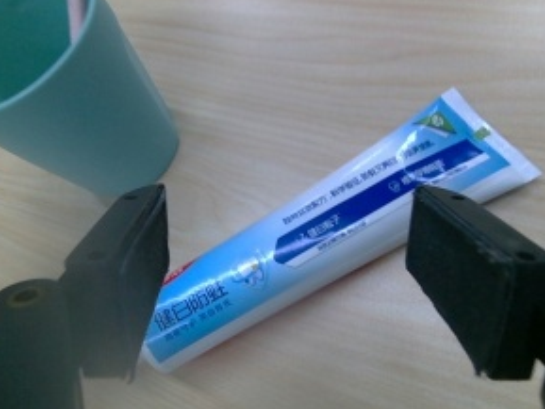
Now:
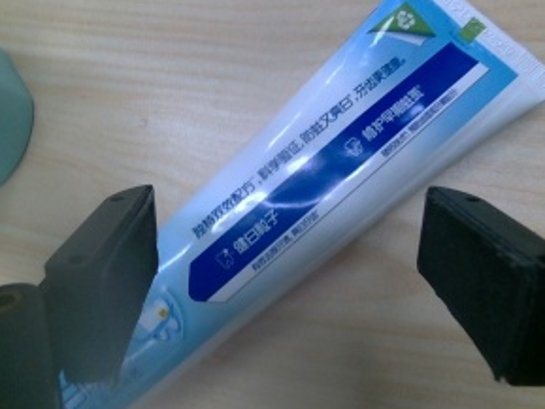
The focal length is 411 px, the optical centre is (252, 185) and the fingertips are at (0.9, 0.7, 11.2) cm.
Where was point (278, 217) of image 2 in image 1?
[339, 220]
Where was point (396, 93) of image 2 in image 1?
[426, 161]
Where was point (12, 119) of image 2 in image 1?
[166, 145]
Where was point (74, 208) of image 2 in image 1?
[192, 212]
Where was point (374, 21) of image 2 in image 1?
[416, 119]
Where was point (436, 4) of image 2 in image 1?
[459, 116]
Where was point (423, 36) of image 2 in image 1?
[448, 132]
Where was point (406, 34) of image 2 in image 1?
[437, 129]
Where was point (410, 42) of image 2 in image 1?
[439, 134]
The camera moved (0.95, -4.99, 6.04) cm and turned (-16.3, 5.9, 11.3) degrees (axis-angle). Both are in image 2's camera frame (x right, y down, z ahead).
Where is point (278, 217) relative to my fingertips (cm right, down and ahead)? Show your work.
Match in image 1: (339, 220)
Lens distortion: small
Without the rotation = (339, 220) rotated by (16.3, -5.9, -11.3) degrees = (291, 89)
Shift in y = 89 − 217 = -128 px
Pixels from centre = 89 − 185 = -96 px
Depth = (focal length × move down − pixels from centre × move ahead) / shift = (411 × (-4.99) − (-96) × 6.04) / (-128) = (-2050.89 − (-579.84)) / (-128) = -1471.05 / (-128) = 11.5 cm
Right of the camera = (x − centre x) × depth / focal length = (278 − 252) × 11.5 / 411 = 0.7 cm
Down from the camera = (y − centre y) × depth / focal length = (217 − 185) × 11.5 / 411 = 0.9 cm
From the fingertips = (right, down, depth) − fingertips = (0.7, 0.9, 11.5) − (0.9, 0.7, 11.2) = (-0.2, 0.2, 0.3) cm
If I closed now, would that point be between the fingertips? yes
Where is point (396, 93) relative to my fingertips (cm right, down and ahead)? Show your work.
Match in image 1: (426, 161)
Lens distortion: small
Without the rotation = (426, 161) rotated by (16.3, -5.9, -11.3) degrees = (368, 11)
Shift in y = 11 − 93 = -82 px
Pixels from centre = 11 − 185 = -174 px
Depth = (focal length × move down − pixels from centre × move ahead) / shift = (411 × (-4.99) − (-174) × 6.04) / (-82) = (-2050.89 − (-1050.96)) / (-82) = -999.93 / (-82) = 12.2 cm
Right of the camera = (x − centre x) × depth / focal length = (396 − 252) × 12.2 / 411 = 4.3 cm
Down from the camera = (y − centre y) × depth / focal length = (93 − 185) × 12.2 / 411 = -2.7 cm
From the fingertips = (right, down, depth) − fingertips = (4.3, -2.7, 12.2) − (0.9, 0.7, 11.2) = (3.4, -3.4, 1.0) cm
If I closed now, would that point be between the fingertips? no
